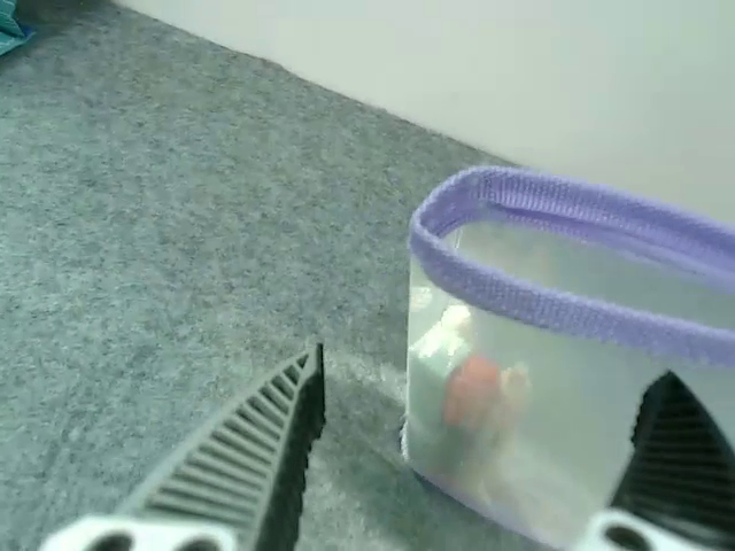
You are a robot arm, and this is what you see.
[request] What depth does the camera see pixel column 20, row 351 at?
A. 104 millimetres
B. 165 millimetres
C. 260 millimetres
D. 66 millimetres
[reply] C
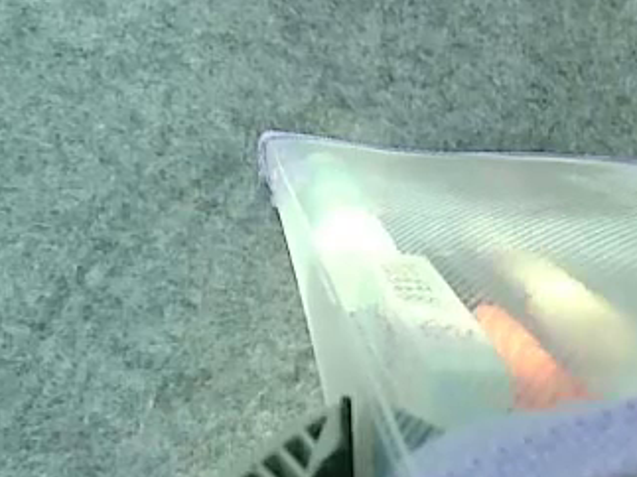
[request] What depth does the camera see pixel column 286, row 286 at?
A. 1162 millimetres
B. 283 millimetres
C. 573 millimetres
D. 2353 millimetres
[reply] B
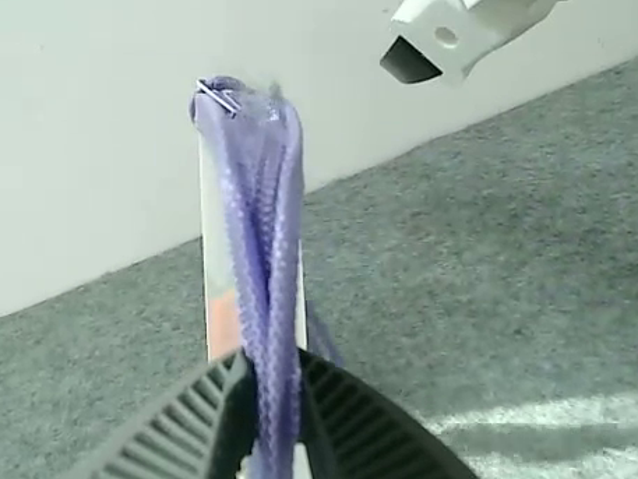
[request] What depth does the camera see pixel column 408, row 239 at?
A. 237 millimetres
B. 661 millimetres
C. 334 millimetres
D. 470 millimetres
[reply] D
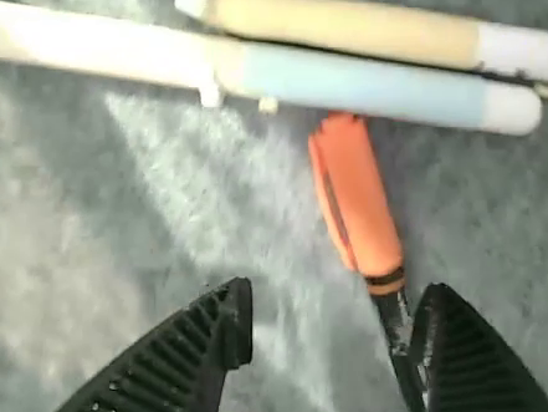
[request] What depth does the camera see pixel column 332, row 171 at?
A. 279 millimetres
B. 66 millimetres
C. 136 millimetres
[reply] C
